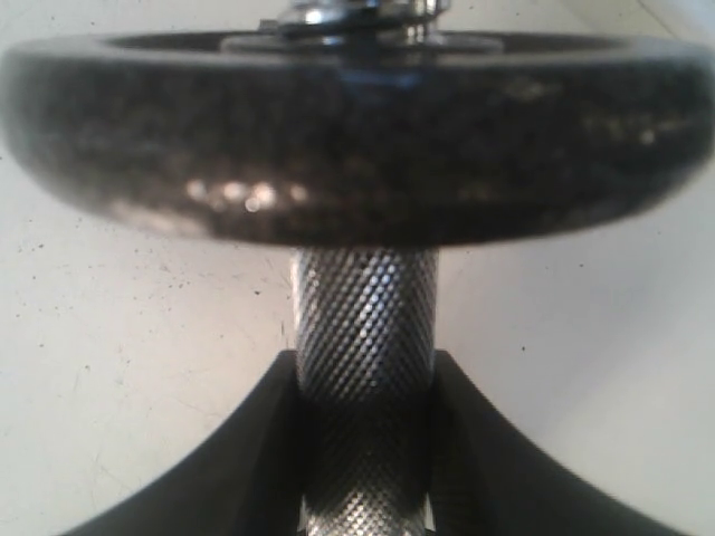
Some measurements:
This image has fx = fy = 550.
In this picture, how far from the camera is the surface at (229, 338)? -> 147 millimeters
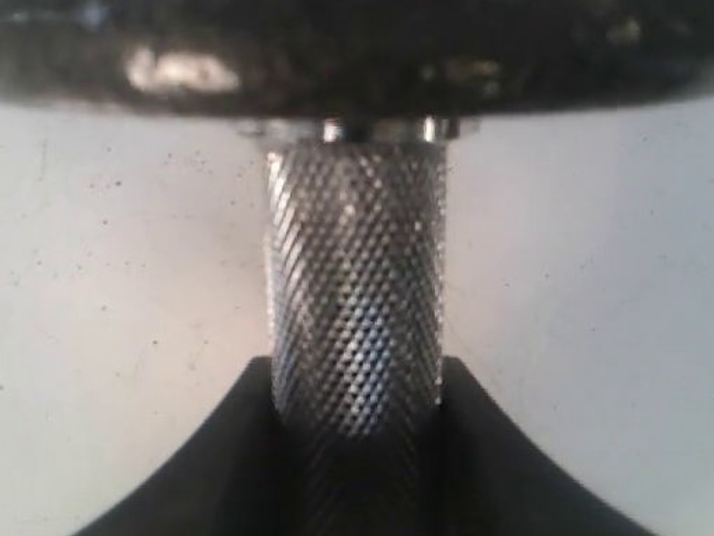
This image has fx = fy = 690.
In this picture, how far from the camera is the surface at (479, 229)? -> 151 millimeters
